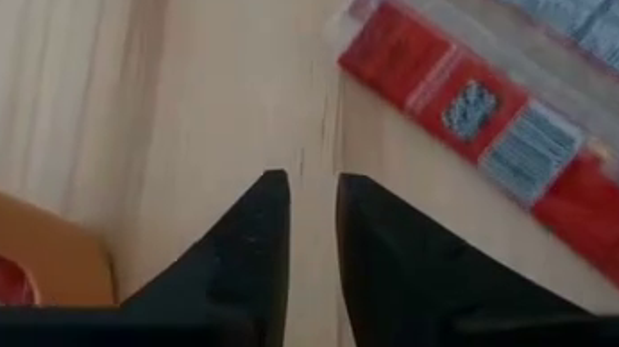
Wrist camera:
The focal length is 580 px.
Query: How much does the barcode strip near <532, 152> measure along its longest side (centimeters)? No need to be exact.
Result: 4
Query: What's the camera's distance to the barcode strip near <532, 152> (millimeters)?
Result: 262
